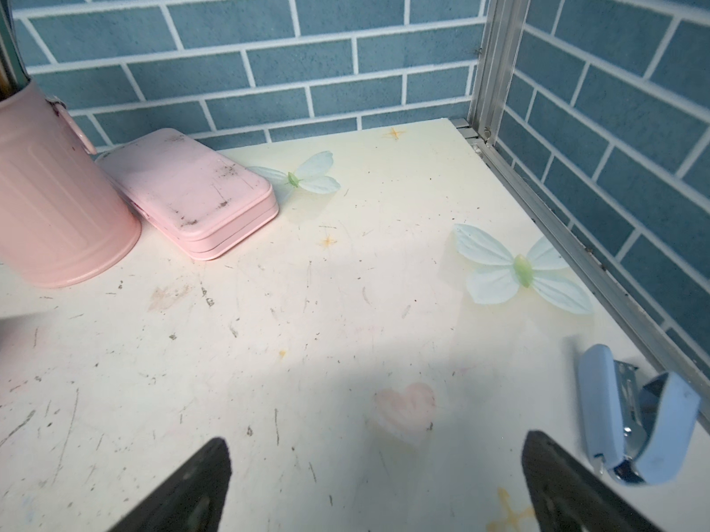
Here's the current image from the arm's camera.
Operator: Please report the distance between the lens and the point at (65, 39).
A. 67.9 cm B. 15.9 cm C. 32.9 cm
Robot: C
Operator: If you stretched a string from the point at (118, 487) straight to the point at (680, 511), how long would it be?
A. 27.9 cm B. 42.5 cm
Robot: A
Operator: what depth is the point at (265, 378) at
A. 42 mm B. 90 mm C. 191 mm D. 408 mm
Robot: C
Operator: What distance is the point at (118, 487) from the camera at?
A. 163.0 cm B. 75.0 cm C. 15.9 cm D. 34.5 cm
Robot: C
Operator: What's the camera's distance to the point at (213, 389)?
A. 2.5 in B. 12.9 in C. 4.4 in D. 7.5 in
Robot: D
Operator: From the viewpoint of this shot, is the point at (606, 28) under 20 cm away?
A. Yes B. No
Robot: B
